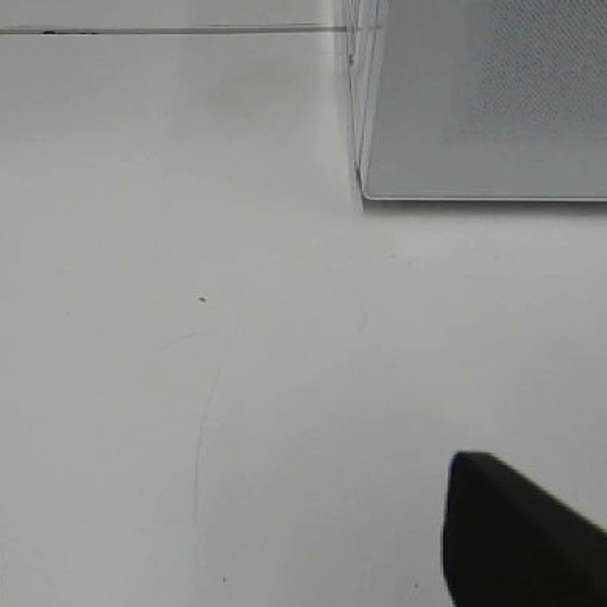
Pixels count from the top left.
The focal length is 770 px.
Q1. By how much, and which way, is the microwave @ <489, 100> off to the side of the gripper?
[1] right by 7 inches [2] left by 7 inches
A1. 1

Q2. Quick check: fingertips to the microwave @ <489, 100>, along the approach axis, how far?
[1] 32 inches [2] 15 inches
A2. 2

